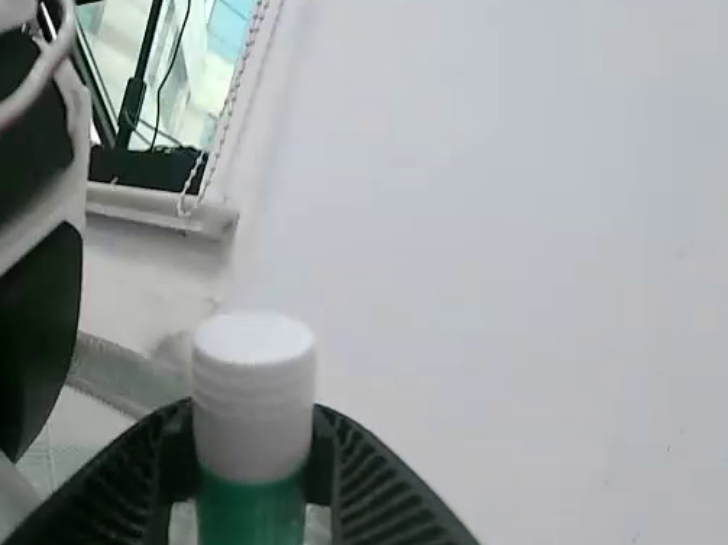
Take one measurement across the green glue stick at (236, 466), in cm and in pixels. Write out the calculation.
Real size ≈ 1.8 cm
Edges: (201, 466), (303, 466)
Size in pixels = 303 - 201 = 102 px
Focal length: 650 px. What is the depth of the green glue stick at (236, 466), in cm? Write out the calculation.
Distance from the camera = focal length * real size / size in pixels = 650 * 1.8 / 102 = 11.5 cm
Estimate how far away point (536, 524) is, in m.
0.388
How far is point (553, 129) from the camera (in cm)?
45.2
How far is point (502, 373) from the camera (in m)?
0.423
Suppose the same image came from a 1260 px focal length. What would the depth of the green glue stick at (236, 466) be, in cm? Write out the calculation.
Distance from the camera = focal length * real size / size in pixels = 1260 * 1.8 / 102 = 22.2 cm
